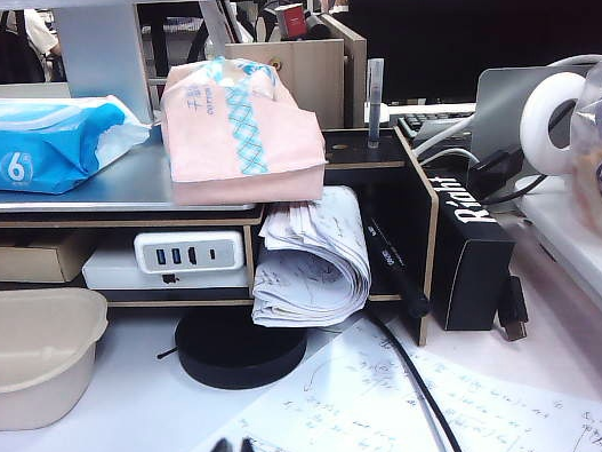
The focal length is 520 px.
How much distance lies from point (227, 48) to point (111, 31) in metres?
0.120

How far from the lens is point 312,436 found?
0.318 meters

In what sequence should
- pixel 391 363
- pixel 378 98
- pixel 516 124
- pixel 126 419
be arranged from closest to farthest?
1. pixel 126 419
2. pixel 391 363
3. pixel 378 98
4. pixel 516 124

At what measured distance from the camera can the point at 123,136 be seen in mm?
443

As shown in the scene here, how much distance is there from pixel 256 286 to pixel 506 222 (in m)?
0.366

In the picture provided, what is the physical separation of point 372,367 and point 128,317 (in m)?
0.214

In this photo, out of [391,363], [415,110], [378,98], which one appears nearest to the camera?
[391,363]

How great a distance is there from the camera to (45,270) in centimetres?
40.3

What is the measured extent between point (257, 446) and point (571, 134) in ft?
1.130

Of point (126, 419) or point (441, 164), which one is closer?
point (126, 419)

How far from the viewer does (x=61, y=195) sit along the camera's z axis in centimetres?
37.1

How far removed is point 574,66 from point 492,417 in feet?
1.157

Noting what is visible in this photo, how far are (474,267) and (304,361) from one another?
0.142 meters

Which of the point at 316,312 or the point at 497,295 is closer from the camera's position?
the point at 316,312

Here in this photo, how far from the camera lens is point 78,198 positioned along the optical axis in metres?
0.363

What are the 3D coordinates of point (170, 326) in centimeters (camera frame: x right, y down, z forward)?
(-10.9, 8.4, 43.1)

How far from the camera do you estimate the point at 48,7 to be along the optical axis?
1.226 ft

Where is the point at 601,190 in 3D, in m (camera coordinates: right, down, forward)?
(0.225, -0.026, 0.399)

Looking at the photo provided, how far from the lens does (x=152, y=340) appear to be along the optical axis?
1.353 ft

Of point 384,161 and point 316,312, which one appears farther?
point 384,161

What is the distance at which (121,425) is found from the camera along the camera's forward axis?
32.9 centimetres

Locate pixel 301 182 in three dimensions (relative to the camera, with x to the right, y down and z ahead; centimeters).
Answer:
(0.0, -2.9, 35.2)

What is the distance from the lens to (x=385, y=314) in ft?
1.439
